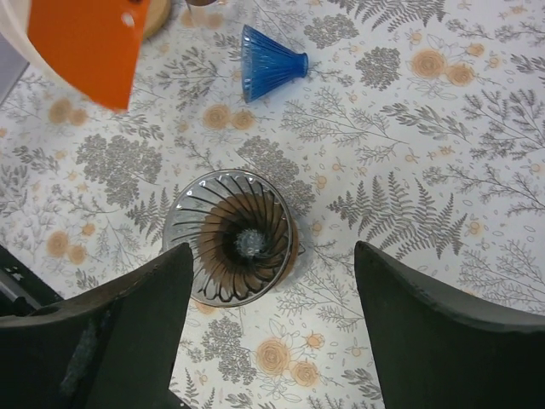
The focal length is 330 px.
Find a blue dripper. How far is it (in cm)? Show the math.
Pixel: (271, 64)
Edge pixels: (242, 63), (307, 63)
Span in the image = 307 - 242 = 65 px
Physical span ≈ 8.5 cm
Distance = focal length * physical span / span in the image = 330 * 8.5 / 65 = 43.2 cm
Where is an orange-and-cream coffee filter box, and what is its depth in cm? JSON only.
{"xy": [83, 43], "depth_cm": 27.5}
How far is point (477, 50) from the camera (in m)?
0.411
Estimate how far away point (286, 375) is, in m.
0.389
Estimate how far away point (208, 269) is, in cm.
30.8
